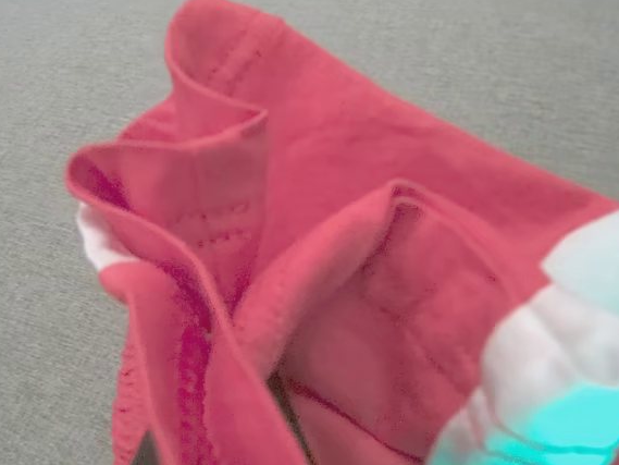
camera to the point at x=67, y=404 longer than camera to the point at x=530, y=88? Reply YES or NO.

NO

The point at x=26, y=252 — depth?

About 20.8 cm

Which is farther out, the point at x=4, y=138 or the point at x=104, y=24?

The point at x=104, y=24

